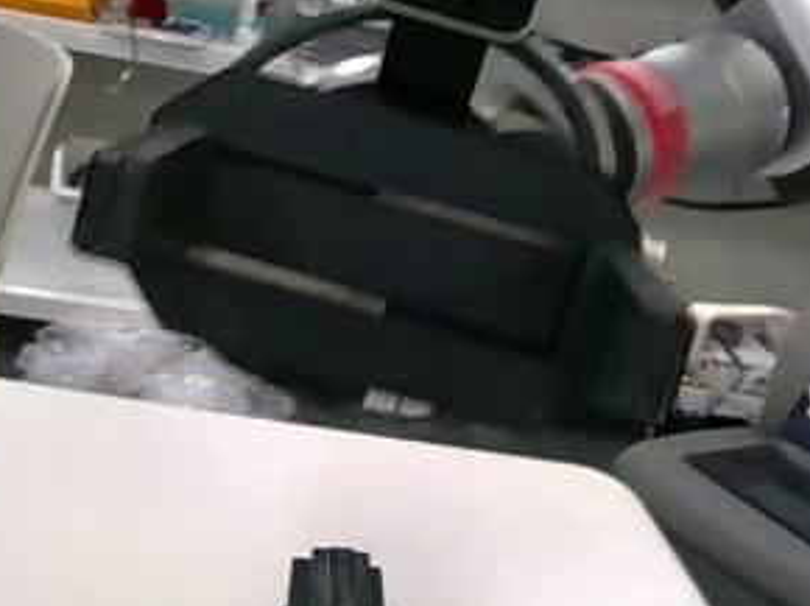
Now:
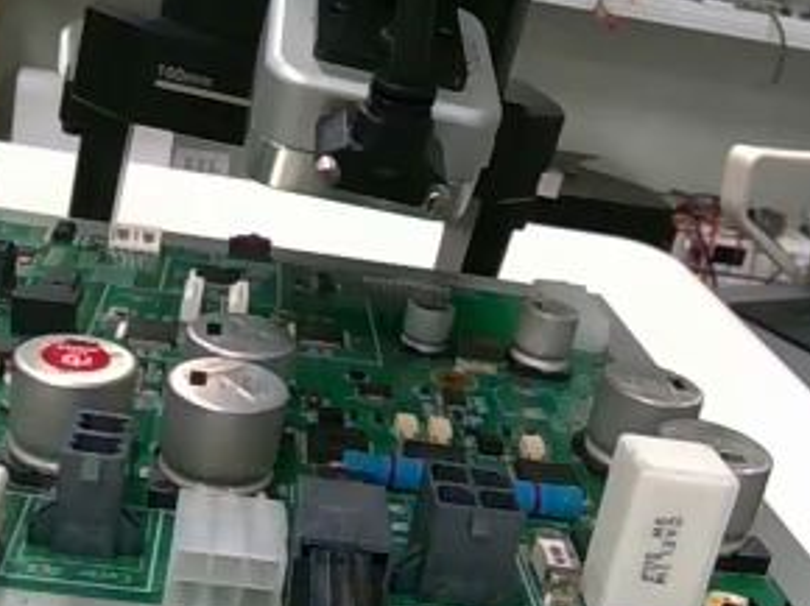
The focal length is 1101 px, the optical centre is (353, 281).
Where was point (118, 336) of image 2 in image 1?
out of view
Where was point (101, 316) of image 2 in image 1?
out of view
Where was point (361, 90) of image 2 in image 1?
out of view
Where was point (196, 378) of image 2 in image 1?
out of view
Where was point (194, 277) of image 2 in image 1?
out of view
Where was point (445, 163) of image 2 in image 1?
out of view
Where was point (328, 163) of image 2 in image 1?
out of view
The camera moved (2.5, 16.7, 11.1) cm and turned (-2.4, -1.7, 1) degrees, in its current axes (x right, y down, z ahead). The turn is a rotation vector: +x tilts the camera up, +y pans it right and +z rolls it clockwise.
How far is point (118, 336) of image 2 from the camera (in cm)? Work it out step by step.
Same point in image 1: out of view, so can't triangulate
Depth by eye ≈ 21.2 cm
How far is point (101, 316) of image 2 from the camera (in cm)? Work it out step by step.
Same point in image 1: out of view, so can't triangulate
Depth by eye ≈ 21.9 cm
